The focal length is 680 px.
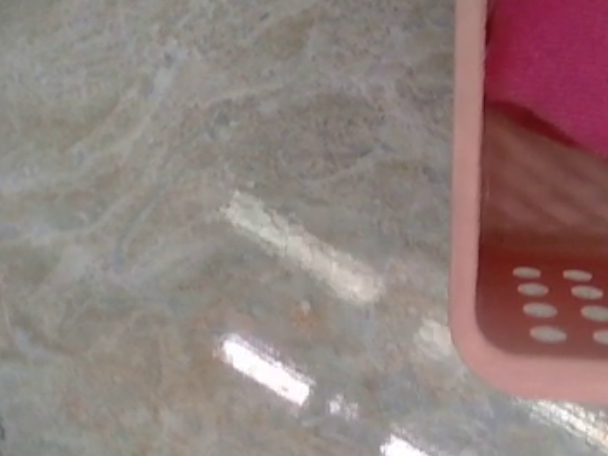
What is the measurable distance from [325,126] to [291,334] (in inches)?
2.98

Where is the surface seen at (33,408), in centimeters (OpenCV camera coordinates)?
(-11.1, 7.4, 27.6)

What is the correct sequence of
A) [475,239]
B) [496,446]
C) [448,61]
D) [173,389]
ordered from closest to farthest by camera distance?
[475,239] < [448,61] < [496,446] < [173,389]

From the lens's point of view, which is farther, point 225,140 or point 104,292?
point 104,292

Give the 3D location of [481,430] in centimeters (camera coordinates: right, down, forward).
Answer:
(6.4, 7.4, 24.0)

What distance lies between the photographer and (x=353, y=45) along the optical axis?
0.23 m

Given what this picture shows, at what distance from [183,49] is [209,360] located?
113 millimetres

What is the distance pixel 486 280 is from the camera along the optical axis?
7.73 inches

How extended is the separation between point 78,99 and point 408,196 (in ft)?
0.40

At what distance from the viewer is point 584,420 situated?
232mm

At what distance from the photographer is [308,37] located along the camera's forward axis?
22.7 cm

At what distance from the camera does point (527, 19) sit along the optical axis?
13.8 cm

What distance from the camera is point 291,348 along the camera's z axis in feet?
0.81

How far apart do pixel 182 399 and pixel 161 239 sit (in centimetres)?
6.4

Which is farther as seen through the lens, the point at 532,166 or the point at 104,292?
the point at 104,292

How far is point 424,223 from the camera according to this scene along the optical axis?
23.1cm

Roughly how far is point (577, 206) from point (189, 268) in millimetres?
137

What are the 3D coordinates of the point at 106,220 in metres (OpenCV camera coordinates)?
(-0.073, -0.003, 0.253)

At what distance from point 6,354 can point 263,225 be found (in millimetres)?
123

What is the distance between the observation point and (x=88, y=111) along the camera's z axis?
24.7 cm

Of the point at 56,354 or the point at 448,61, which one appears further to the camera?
the point at 56,354

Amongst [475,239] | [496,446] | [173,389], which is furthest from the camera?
[173,389]

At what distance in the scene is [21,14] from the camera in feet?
0.81
